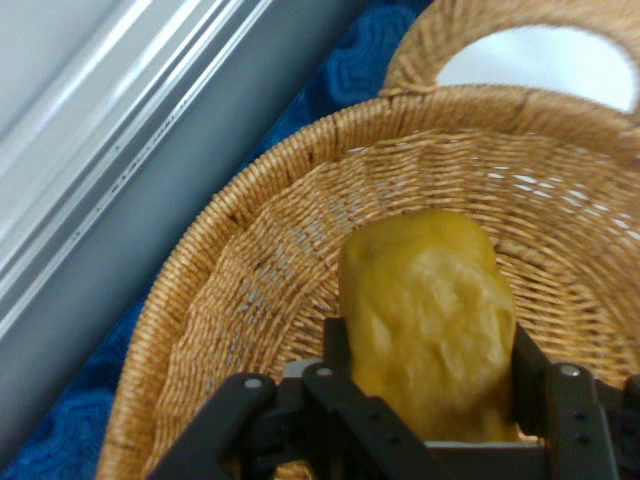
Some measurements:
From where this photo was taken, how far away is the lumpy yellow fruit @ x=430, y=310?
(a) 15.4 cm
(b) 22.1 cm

(a)

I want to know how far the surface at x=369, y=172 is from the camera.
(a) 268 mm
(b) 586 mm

(a)

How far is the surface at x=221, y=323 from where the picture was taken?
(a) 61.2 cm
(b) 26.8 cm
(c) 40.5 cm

(b)

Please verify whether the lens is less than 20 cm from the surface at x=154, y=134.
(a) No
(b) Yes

(a)

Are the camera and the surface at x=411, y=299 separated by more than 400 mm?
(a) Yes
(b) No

(b)

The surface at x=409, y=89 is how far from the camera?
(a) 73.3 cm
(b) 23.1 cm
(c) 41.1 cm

(b)

